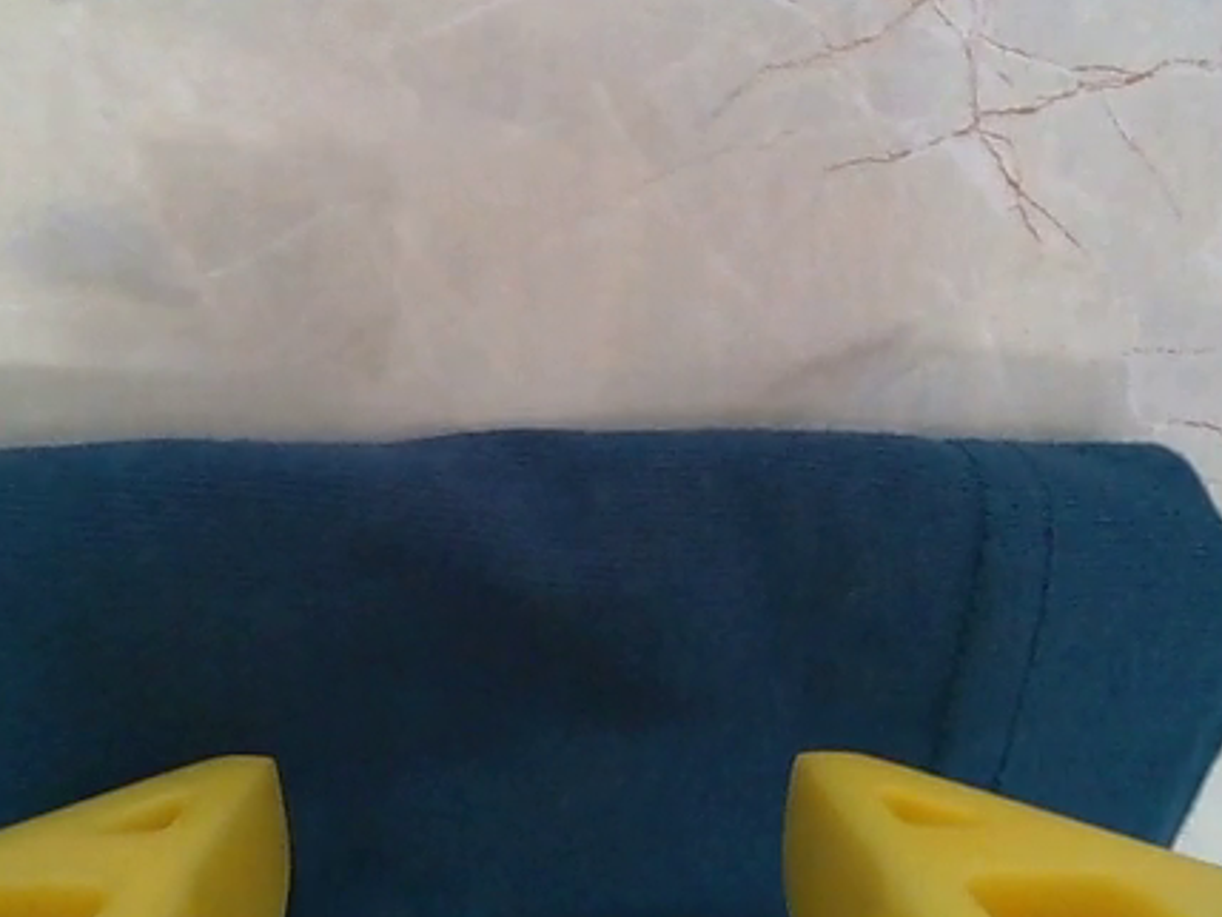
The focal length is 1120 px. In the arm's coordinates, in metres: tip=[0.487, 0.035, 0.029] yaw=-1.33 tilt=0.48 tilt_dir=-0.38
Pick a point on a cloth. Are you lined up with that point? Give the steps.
Cloth: pixel (534, 667)
Going straight down, the gripper lands at: (512, 785)
Error right in the image ~ 0.003 m
Error up in the image ~ 0.011 m
Image right, in the arm's axes = (cos(yaw), sin(yaw)) = (cos(-1.33), sin(-1.33)) = (0.238, -0.971)
Image up, in the arm's axes = (-sin(yaw), cos(yaw)) = (0.971, 0.238)
Move = error right * image right + error up * image up = 0.003 * (0.238, -0.971) + 0.011 * (0.971, 0.238) = (0.011, 0.000) m
New position = tip + move = (0.487, 0.035) + (0.011, 0.000) = (0.498, 0.035) m
Distance to move = sqrt(0.011**2 + 0.000**2) = 0.011 m
Lined up (within 0.02 m)? 0.011 < 0.02, so yes
